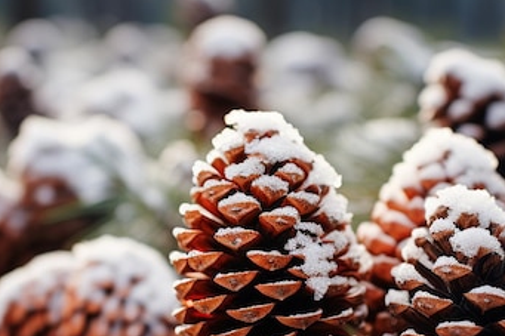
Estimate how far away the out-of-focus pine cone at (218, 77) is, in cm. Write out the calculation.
Edge pixels: (223, 15), (209, 138)
True span ≈ 8.0 cm
Apparent span = √((223 - 209)² + (138 - 15)²) = 124 px
Focal length ≈ 1040 px
Distance = focal length · true span / apparent span = 1040 · 8.0 / 124 = 67.1 cm
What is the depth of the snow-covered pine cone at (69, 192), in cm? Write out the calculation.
Edge pixels: (7, 171), (146, 171)
True span ≈ 6.8 cm
Apparent span = 146 - 7 = 139 px
Distance = focal length · true span / apparent span = 1040 · 6.8 / 139 = 50.9 cm
